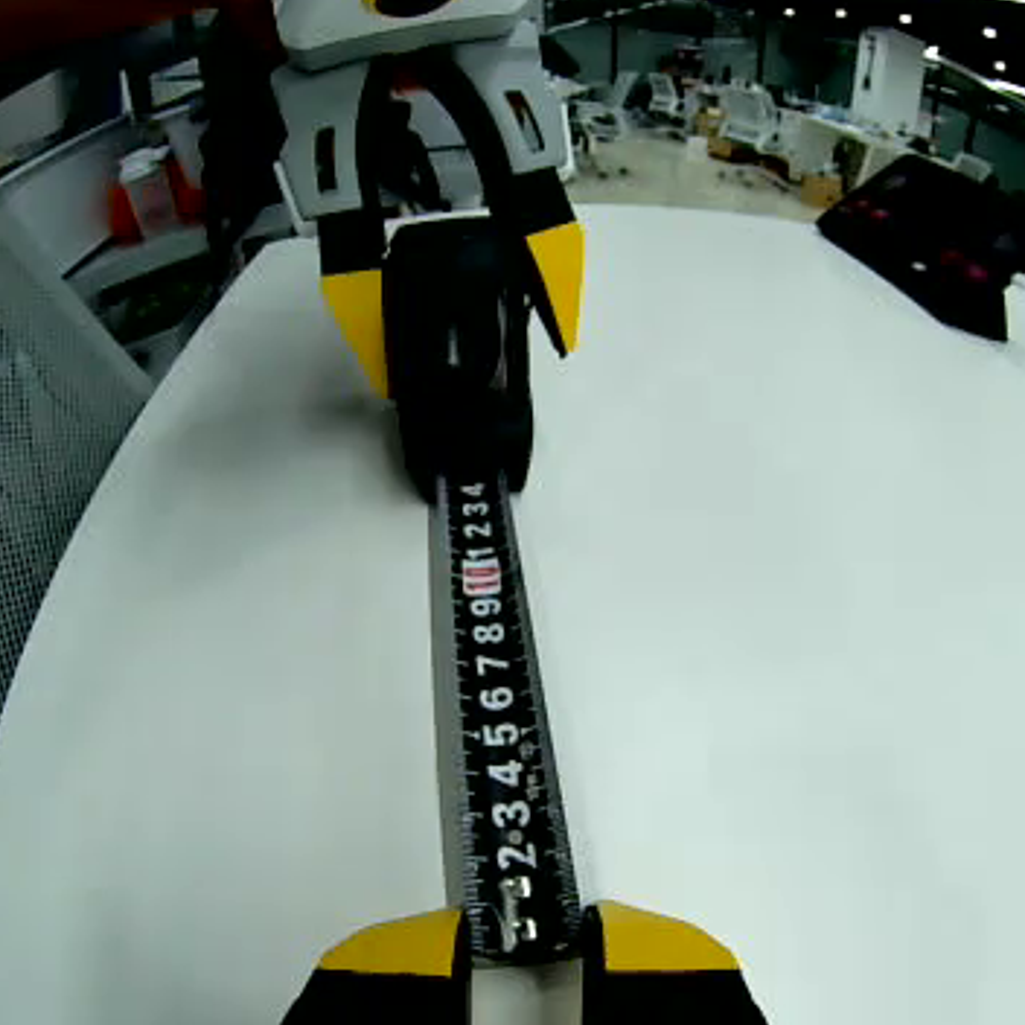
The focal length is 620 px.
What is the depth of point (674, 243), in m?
0.381
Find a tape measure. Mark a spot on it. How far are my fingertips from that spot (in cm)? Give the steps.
Where the fingertips would meet: at (546, 883), depth: about 12.5 cm
Tape measure: at (511, 816), depth: about 12.8 cm
Ahead = object depth - fingertip depth = 12.8 - 12.5 = 0.3 cm
Right of the fingertips: about -0.8 cm
Down from the fingertips: about -1.5 cm
Straight-line distance = sqrt(ahead^2 + right^2 + down^2) = sqrt(0.3^2 + (-0.8)^2 + (-1.5)^2) = 1.7 cm
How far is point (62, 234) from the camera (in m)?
0.794
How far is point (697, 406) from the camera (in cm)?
24.5
